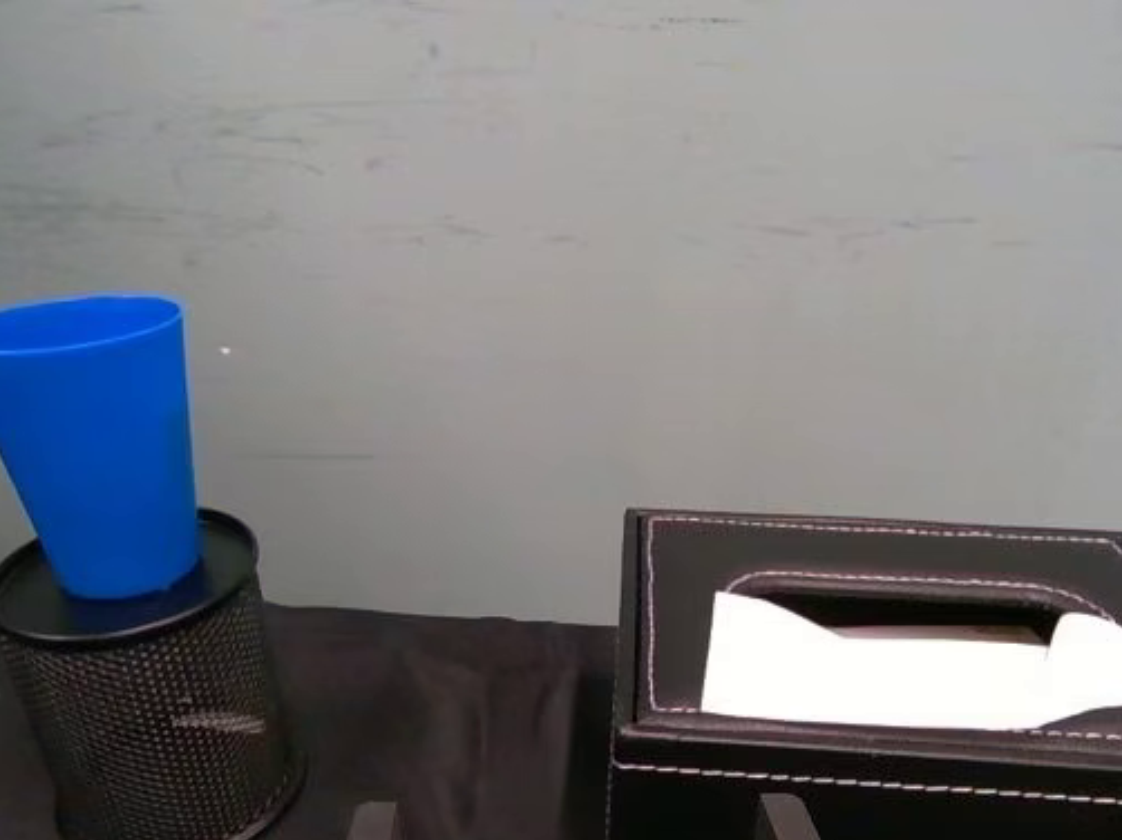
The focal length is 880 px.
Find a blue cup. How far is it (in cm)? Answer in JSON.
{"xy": [77, 385], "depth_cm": 23.3}
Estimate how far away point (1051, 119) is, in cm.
56.4
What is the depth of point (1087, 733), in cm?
22.5
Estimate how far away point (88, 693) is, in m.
0.259
